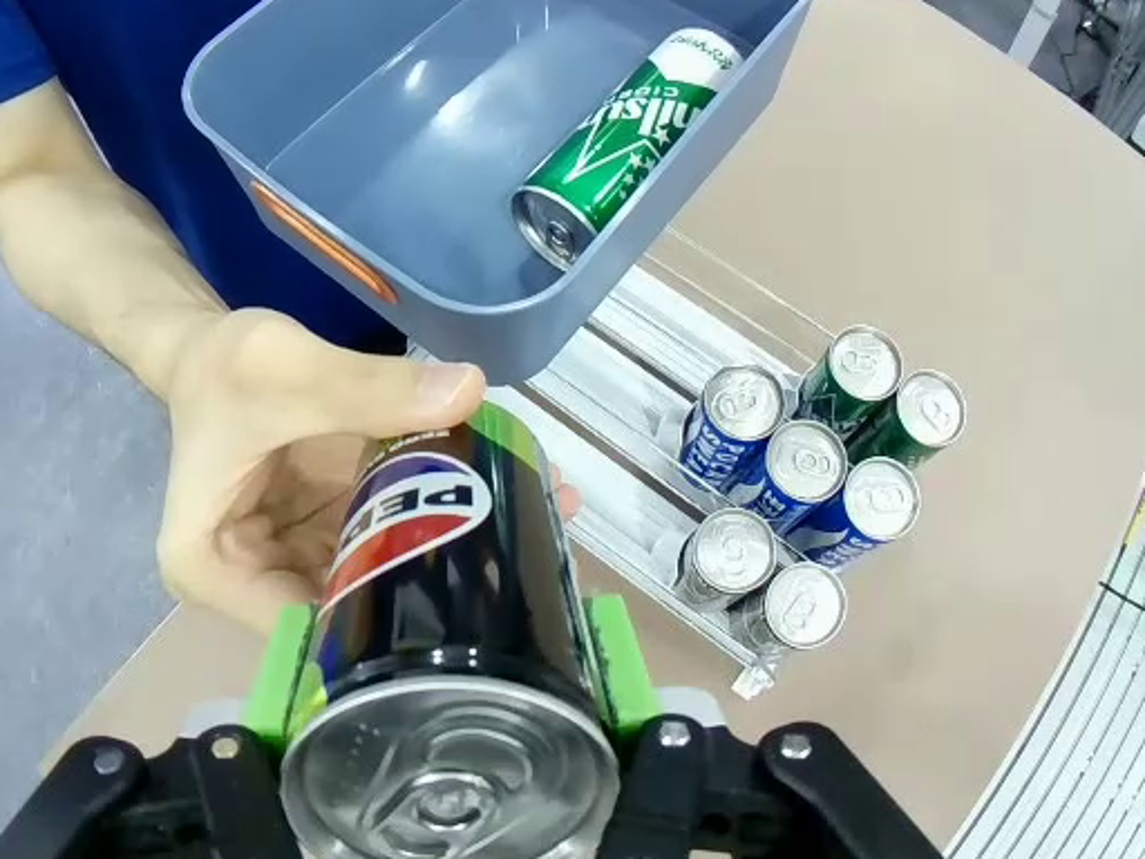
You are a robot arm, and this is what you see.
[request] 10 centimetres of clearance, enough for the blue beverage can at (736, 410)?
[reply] yes
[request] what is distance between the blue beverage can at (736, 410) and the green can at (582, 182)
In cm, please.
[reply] about 21.4 centimetres
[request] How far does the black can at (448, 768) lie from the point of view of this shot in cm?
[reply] about 10.4 centimetres
